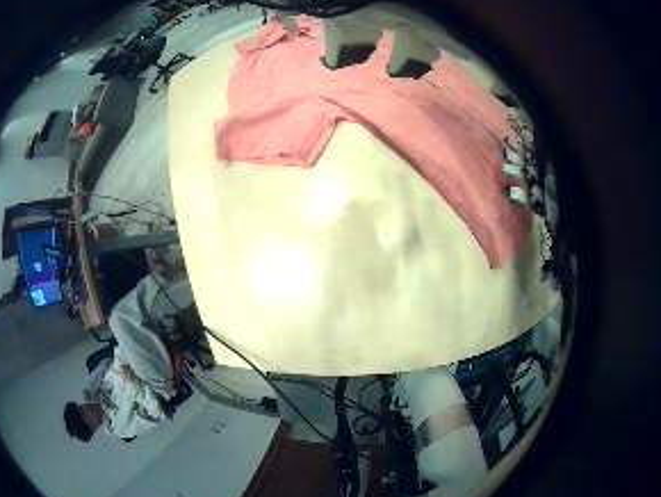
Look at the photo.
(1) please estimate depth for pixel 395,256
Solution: About 0.223 m
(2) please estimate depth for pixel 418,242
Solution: About 0.221 m
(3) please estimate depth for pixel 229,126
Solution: About 0.194 m
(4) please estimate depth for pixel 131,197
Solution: About 1.025 m
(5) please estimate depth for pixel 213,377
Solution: About 1.068 m
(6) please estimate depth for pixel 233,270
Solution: About 0.234 m
